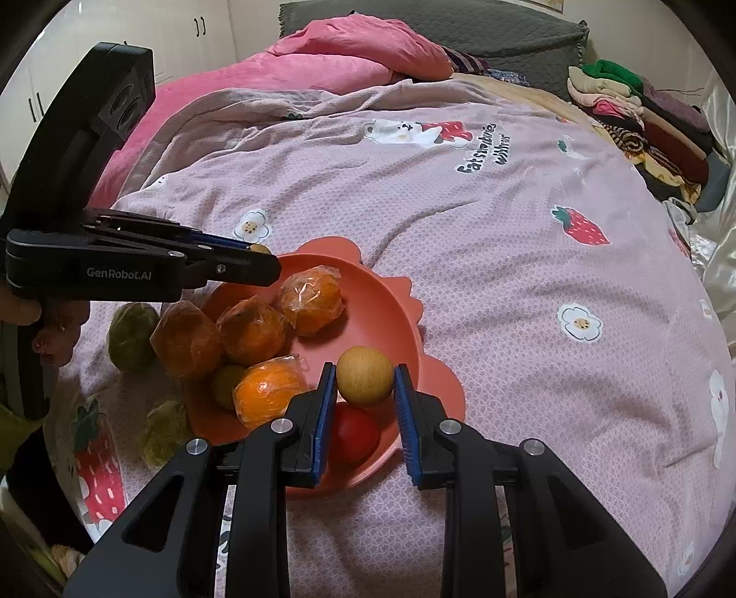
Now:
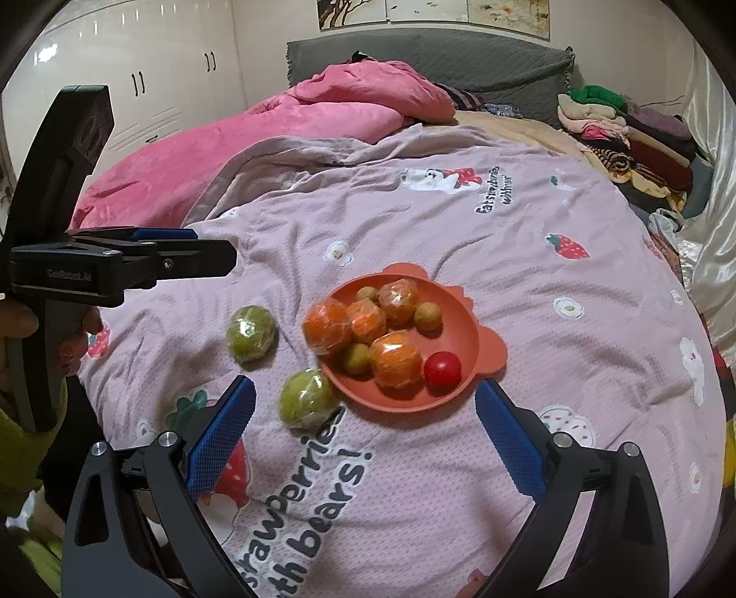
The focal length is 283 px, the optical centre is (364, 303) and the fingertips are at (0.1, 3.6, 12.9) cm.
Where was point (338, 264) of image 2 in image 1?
[248, 240]
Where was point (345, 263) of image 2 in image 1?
[258, 239]
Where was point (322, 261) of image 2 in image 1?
[230, 237]
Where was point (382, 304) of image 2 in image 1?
[282, 305]
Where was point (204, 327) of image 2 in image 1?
[103, 324]
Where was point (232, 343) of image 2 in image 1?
[108, 348]
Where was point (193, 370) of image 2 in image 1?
[89, 376]
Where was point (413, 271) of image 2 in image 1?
[342, 251]
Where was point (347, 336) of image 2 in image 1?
[208, 359]
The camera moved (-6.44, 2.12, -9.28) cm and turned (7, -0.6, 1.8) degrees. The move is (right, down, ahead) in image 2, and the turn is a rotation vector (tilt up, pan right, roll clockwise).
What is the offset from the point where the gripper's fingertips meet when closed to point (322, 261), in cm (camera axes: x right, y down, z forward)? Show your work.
Match in image 1: (230, 237)
Lens distortion: too large to triangulate
Depth: about 31.3 cm
Right of the camera: about -4.8 cm
Down from the camera: about -4.7 cm
From the fingertips = (right, down, depth) - fingertips = (-4.8, -4.7, 31.3) - (0.1, 3.6, 12.9) = (-4.9, -8.3, 18.4) cm
Between the fingers? no
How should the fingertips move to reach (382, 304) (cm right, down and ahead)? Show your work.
Match in image 1: (282, 305)
Lens distortion: small
Corrected for the turn = (282, 305) rotated by (-7, 0.6, -1.8) degrees = (285, 342)
Shift in x = 285 - 382 = -97 px
Pixels from centre = 285 - 364 = -79 px
Depth = (focal length * move right - pixels from centre * move ahead) / shift = (283 * (-6.44) - (-79) * (-9.28)) / (-97) = (-1822.52 - 733.12) / (-97) = -2555.64 / (-97) = 26.3 cm
Right of the camera = (x - centre x) * depth / focal length = (382 - 364) * 26.3 / 283 = 1.7 cm
Down from the camera = (y - centre y) * depth / focal length = (304 - 303) * 26.3 / 283 = 0.1 cm
From the fingertips = (right, down, depth) - fingertips = (1.7, 0.1, 26.3) - (0.1, 3.6, 12.9) = (1.6, -3.5, 13.4) cm
Between the fingers? no
